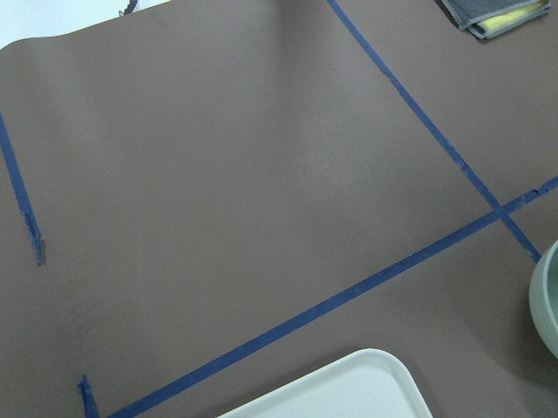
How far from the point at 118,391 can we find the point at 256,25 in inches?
15.84

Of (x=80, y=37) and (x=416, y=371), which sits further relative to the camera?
(x=80, y=37)

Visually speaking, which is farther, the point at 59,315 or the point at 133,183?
the point at 133,183

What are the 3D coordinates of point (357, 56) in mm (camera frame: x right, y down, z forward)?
(89, -177, 461)

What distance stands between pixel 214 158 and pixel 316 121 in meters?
0.113

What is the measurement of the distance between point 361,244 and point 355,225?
1.9cm

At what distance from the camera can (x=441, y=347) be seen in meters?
0.339

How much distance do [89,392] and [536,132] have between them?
1.611 feet

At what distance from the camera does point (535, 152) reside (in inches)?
16.52

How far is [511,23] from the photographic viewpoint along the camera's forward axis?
48.4 centimetres

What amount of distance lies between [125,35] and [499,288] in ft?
1.534

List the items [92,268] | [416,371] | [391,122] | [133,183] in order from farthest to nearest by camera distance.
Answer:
[391,122], [133,183], [92,268], [416,371]

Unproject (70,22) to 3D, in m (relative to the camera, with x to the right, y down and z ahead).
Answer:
(-0.246, -0.223, 0.476)

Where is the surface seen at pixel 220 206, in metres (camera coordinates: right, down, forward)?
(-0.056, -0.004, 0.381)

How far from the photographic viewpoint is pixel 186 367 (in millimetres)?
325

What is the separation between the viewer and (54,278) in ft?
1.143

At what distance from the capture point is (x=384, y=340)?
0.340m

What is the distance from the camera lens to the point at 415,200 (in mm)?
392

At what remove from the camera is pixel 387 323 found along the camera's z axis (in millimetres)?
345

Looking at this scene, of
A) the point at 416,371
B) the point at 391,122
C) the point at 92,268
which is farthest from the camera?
the point at 391,122

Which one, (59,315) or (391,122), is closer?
(59,315)

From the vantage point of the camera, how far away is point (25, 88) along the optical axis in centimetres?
42.4

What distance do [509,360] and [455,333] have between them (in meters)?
0.048
